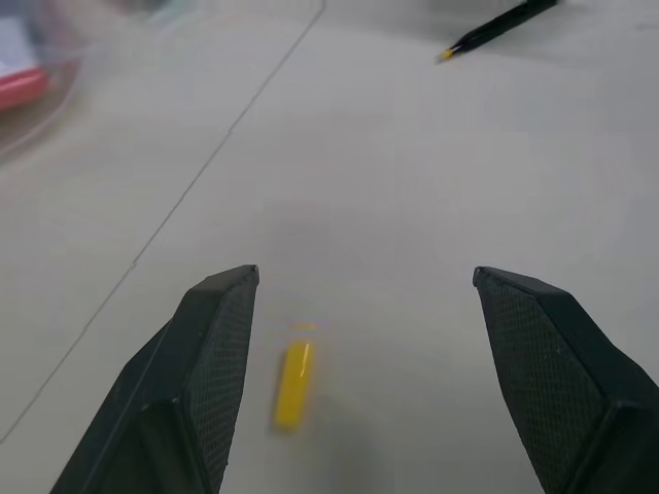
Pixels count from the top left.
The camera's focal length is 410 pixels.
Prompt: Please work out how wide the cap is. Round it. Reply in plain English.
Response: Edge to edge, the cap spans 1 centimeter.

Prompt: what length is the cap
Round it. Reply in plain English.
Response: The actual length of the cap is close to 4 centimeters.

Prompt: What distance is the cap from the camera at? Round it. Reply in plain English.
Response: Looking through the camera, the cap is about 17 centimeters away.

